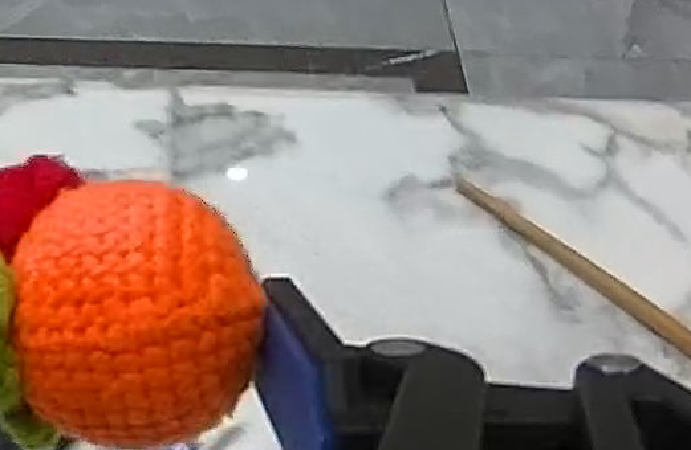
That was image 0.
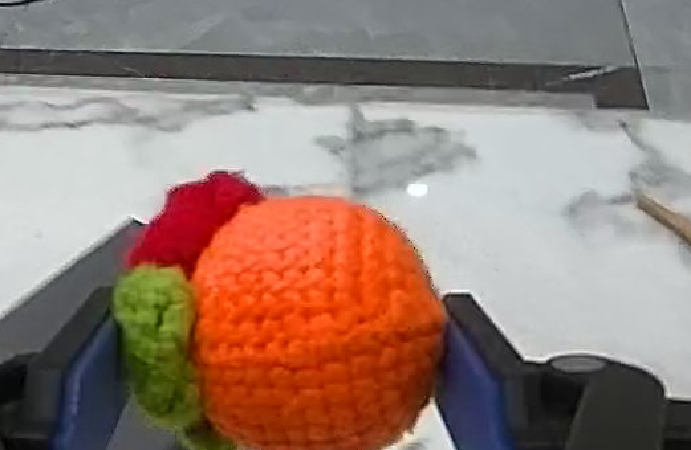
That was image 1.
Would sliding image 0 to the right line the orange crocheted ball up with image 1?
Yes.
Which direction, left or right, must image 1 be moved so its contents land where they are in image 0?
Left.
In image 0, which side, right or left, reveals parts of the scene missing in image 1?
Right.
